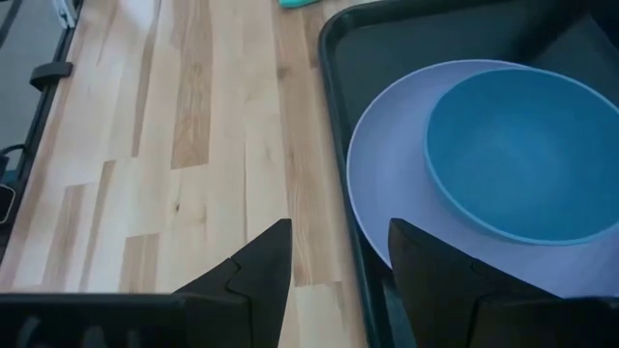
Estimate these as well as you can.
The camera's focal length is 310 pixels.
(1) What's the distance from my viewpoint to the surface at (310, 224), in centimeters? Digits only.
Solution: 31.3
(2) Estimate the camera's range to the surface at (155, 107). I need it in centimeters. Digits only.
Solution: 40.7
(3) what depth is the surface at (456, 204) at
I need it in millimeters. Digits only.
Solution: 220
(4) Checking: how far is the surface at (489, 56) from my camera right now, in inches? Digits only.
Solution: 14.6
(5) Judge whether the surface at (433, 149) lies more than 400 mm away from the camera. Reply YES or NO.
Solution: NO
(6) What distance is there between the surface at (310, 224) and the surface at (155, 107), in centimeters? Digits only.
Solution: 26.2
